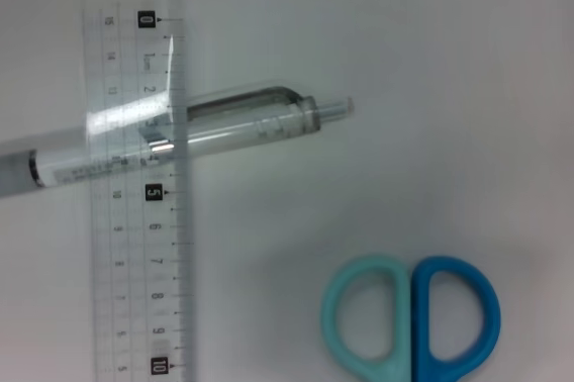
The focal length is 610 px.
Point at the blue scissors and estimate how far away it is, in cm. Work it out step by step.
Position in the image: (410, 371)
Edge pixels: (321, 326), (500, 326)
Span in pixels = 500 − 321 = 179 px
True span ≈ 5.3 cm
Depth = focal length × true span ÷ span in pixels = 610 × 5.3 ÷ 179 = 18.1 cm
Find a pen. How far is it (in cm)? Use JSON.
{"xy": [269, 114], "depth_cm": 18.2}
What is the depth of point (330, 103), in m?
0.190
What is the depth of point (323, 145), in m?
0.189
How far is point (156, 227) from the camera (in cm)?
18.3
